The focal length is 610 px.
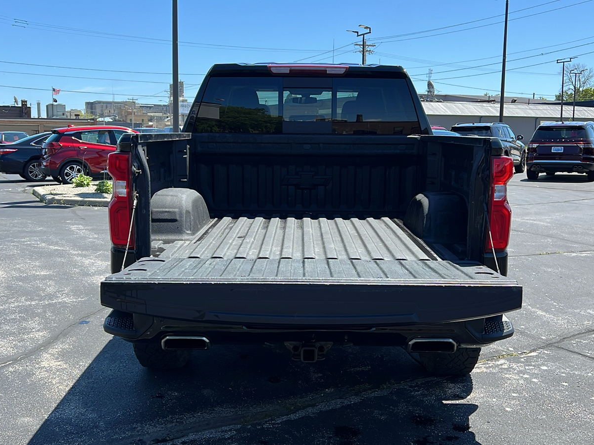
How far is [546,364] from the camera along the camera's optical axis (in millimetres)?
4408

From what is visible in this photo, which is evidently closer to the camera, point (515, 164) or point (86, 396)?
point (86, 396)

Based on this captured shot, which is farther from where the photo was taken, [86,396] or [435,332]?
[86,396]

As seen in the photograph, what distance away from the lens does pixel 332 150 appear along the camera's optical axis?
16.7ft

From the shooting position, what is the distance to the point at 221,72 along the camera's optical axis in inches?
202

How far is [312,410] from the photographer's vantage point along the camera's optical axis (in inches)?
145

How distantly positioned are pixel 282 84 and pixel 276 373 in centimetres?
243

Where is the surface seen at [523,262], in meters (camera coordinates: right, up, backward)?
(2.85, -0.51, -7.62)

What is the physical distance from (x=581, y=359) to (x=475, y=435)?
161 centimetres

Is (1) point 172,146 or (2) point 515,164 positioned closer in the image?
(1) point 172,146

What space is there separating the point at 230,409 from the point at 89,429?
0.80 metres

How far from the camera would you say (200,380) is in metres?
4.10

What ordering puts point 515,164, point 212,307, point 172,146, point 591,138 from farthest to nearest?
point 515,164 > point 591,138 > point 172,146 > point 212,307

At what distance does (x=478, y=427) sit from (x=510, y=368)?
1.03 meters

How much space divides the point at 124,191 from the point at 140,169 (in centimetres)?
16

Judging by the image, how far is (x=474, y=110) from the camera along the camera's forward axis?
7106 cm

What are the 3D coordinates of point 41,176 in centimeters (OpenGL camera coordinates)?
(-789, 143, -1894)

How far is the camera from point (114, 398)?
3809 millimetres

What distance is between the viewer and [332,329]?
2.86m

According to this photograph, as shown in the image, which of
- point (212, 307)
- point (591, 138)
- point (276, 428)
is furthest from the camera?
point (591, 138)

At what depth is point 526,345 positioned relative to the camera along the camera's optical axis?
4.79 m

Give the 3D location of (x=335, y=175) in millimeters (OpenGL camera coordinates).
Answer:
(333, 405, -5207)

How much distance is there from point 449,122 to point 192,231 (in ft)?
219
